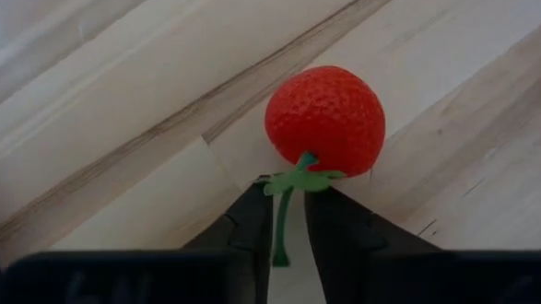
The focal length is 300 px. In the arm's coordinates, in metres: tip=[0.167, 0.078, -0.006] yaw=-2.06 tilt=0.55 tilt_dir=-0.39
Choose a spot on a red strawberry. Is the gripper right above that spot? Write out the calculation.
Red strawberry: at (325, 120)
Where the gripper would land: (288, 193)
Offset right in the picture ~ 0.012 m
Offset up in the picture ~ 0.021 m
Picture right, in the arm's axes = (cos(yaw), sin(yaw)) = (cos(-2.06), sin(-2.06)) = (-0.470, -0.883)
Picture up, in the arm's axes = (-sin(yaw), cos(yaw)) = (0.883, -0.470)
Move = offset right * picture right + offset up * picture up = 0.012 * (-0.470, -0.883) + 0.021 * (0.883, -0.470) = (0.013, -0.020) m
New position = tip + move = (0.167, 0.078) + (0.013, -0.020) = (0.180, 0.058) m
Distance to move = sqrt(0.013**2 + (-0.020)**2) = 0.024 m
Lined up (within 0.02 m)? 0.024 >= 0.02, so no
